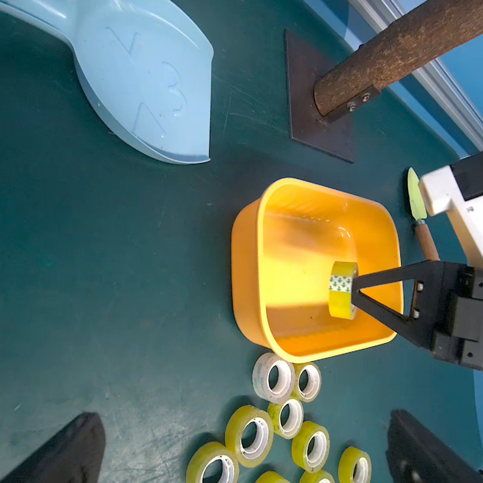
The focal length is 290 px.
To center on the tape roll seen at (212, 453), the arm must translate left.
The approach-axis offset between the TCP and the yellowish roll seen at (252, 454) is 102 millimetres.
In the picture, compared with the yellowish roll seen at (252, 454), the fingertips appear higher.
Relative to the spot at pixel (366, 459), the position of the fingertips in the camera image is higher.
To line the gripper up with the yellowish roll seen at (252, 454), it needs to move 6 millimetres to the right.
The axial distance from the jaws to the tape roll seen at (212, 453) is 88 millimetres.
